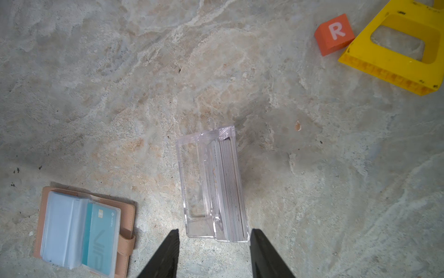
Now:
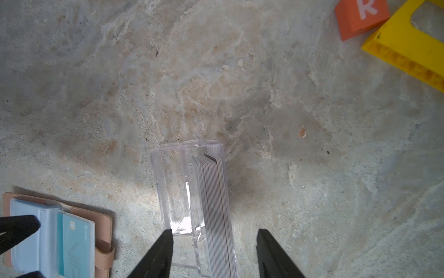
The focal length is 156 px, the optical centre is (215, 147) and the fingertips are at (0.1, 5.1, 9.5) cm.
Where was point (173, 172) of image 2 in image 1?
[190, 164]
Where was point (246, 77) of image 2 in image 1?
[249, 85]
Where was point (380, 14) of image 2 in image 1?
[347, 36]
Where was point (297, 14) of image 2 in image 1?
[286, 39]
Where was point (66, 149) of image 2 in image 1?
[100, 148]
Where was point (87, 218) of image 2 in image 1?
[114, 206]
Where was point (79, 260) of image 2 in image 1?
[103, 247]
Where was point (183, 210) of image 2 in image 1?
[198, 198]
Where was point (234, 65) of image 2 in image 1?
[239, 77]
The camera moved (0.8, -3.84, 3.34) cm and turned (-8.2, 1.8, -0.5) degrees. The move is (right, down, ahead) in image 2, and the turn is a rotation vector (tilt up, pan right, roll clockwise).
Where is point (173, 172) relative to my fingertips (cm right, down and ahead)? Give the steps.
Same point in image 1: (190, 164)
Lens distortion: small
Without the rotation = (190, 164) rotated by (8.2, -1.8, 0.5) degrees = (185, 141)
Shift in y = 141 - 172 = -31 px
Pixels from centre = 141 - 147 = -6 px
Depth = (focal length * move down - pixels from centre * move ahead) / shift = (156 * (-3.84) - (-6) * 3.34) / (-31) = (-599.04 - (-20.04)) / (-31) = -579 / (-31) = 18.7 cm
Right of the camera ≈ -5.0 cm
Down from the camera ≈ 2.8 cm
From the fingertips = (right, down, depth) - fingertips = (-5.0, 2.8, 18.7) - (0.1, 5.1, 9.5) = (-5.1, -2.3, 9.2) cm
Between the fingers? no
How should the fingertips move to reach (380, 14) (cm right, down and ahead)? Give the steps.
Same point in image 1: (347, 36)
Lens distortion: small
Without the rotation = (347, 36) rotated by (8.2, -1.8, 0.5) degrees = (355, 4)
Shift in x = 355 - 380 = -25 px
Pixels from centre = 355 - 215 = 140 px
Depth = (focal length * move right - pixels from centre * move ahead) / shift = (156 * 0.8 - 140 * 3.34) / (-25) = (124.8 - 467.6) / (-25) = -342.8 / (-25) = 13.7 cm
Right of the camera ≈ 14.5 cm
Down from the camera ≈ -10.8 cm
From the fingertips = (right, down, depth) - fingertips = (14.5, -10.8, 13.7) - (0.1, 5.1, 9.5) = (14.4, -15.9, 4.2) cm
Between the fingers? no
